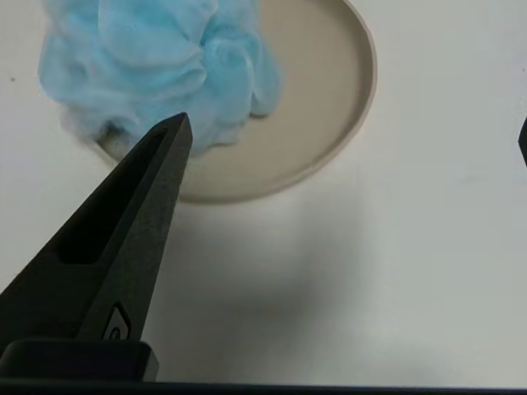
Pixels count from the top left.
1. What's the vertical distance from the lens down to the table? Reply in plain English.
The camera is 28.0 cm above the table.
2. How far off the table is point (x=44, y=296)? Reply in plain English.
Relative to the table, the height of point (x=44, y=296) is 20.2 cm.
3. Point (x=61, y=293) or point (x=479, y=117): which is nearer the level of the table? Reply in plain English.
Of point (x=61, y=293) and point (x=479, y=117), point (x=479, y=117) is lower.
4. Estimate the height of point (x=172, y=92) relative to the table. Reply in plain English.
Point (x=172, y=92) is 7.8 cm above the table.
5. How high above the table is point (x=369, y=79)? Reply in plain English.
Point (x=369, y=79) is 2.7 cm above the table.
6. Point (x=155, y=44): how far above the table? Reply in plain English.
Relative to the table, the height of point (x=155, y=44) is 10.4 cm.
